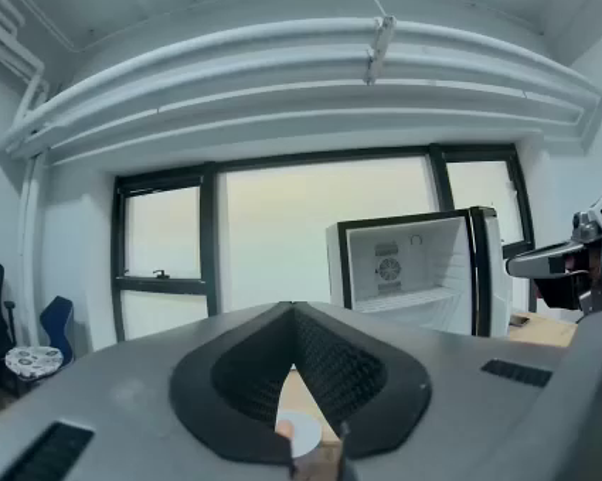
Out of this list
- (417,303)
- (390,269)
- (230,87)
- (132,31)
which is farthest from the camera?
(132,31)

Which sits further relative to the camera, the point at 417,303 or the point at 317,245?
the point at 317,245

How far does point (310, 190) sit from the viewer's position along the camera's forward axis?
1.448 m

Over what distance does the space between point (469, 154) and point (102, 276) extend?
304.7 centimetres

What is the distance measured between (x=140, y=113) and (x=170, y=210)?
728 millimetres

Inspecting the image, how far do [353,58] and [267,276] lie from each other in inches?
54.36

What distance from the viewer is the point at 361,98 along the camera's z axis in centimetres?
110.9

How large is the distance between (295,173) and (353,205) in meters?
0.466

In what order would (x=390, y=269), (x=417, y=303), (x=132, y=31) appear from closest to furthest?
(x=417, y=303), (x=390, y=269), (x=132, y=31)

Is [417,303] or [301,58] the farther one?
[301,58]

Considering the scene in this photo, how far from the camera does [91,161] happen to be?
3.818ft

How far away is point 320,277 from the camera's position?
4.703 ft

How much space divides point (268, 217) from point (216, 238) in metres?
0.393

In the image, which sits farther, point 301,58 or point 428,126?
point 428,126

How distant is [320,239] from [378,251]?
673mm

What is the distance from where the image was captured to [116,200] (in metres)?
1.407

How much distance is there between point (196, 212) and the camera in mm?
1435

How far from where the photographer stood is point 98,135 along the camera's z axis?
1.054 m

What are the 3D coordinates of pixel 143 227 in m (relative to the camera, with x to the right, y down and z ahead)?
(-1.240, -0.064, 1.457)

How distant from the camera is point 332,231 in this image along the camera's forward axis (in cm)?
70.3

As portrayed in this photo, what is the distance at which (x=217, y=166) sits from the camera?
4.661 feet

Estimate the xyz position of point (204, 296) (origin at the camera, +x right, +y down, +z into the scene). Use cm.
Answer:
(-65.5, 40.4, 141.0)

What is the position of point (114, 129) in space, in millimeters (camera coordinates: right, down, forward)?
(-1317, -724, 1052)
